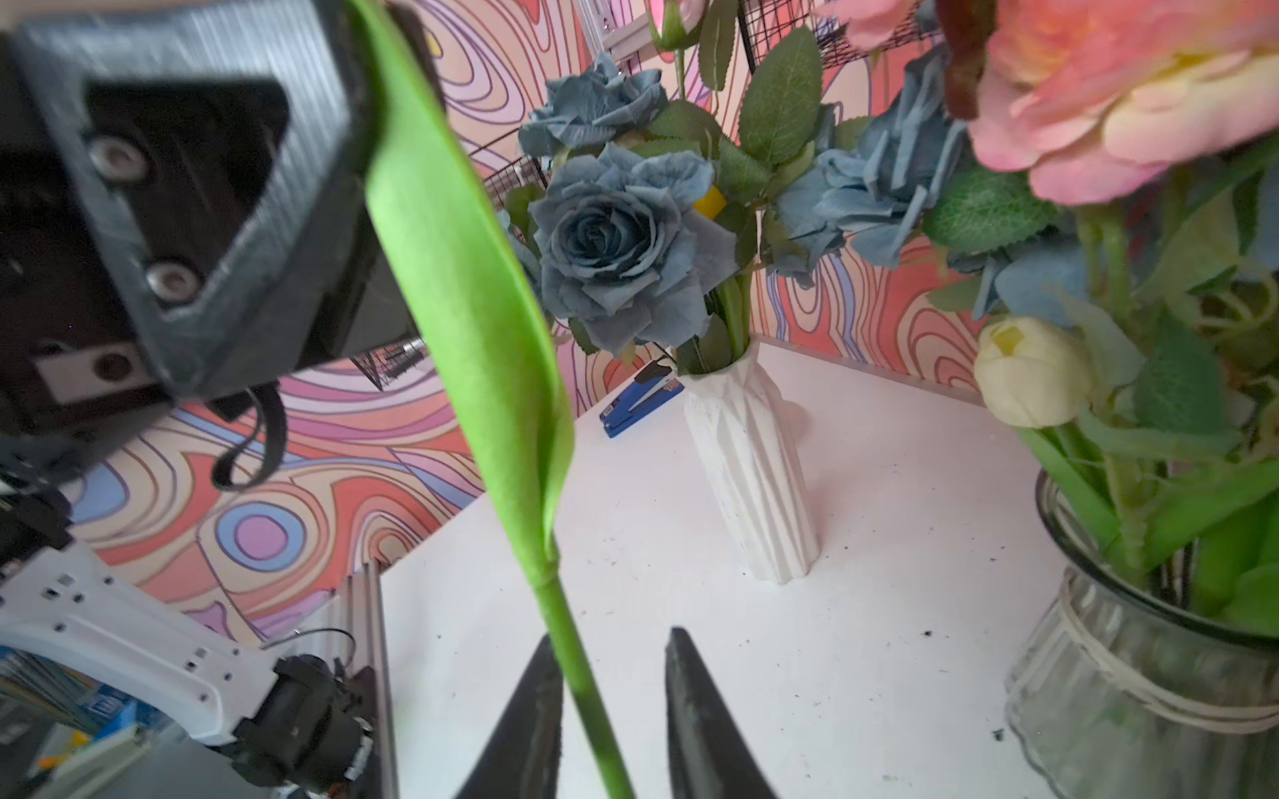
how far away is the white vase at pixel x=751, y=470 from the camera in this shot 0.366 meters
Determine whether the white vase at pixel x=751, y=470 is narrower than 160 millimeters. yes
